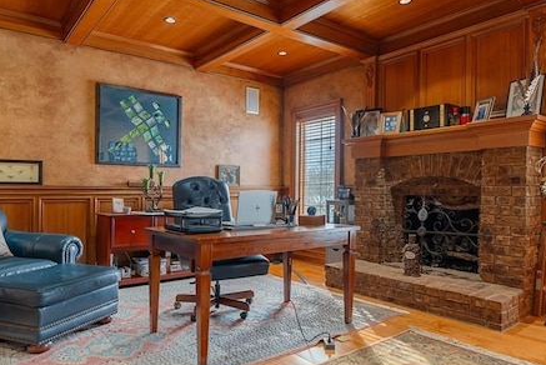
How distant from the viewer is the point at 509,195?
3.48 meters

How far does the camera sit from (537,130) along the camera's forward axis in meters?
3.41

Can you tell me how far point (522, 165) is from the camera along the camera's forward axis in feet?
11.2

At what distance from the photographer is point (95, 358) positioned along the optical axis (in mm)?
2353

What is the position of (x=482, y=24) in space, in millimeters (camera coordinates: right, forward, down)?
(2004, 3852, -1518)

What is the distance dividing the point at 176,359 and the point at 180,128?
10.7 feet

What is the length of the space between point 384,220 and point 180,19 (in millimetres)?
3126

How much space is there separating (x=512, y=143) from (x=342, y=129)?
2.18m

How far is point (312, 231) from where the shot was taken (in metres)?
2.78

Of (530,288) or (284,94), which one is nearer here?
(530,288)

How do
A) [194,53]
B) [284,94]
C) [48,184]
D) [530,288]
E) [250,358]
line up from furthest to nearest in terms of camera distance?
1. [284,94]
2. [194,53]
3. [48,184]
4. [530,288]
5. [250,358]

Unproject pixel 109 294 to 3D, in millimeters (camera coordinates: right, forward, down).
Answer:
(-1259, 2889, 857)

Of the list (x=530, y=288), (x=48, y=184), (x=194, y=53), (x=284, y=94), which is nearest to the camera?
(x=530, y=288)

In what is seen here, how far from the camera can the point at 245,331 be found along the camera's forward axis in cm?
286

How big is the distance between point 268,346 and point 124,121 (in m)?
3.22

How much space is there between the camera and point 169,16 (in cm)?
400

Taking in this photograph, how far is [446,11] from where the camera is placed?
3975 mm

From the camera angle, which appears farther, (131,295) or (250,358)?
(131,295)

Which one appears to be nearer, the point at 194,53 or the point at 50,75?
the point at 50,75

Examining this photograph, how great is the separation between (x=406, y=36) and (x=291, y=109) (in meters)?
2.05

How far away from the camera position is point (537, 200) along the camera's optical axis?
351 centimetres

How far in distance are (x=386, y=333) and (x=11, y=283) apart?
264cm

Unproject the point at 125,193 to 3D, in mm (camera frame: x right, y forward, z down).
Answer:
(-1801, 4600, 130)
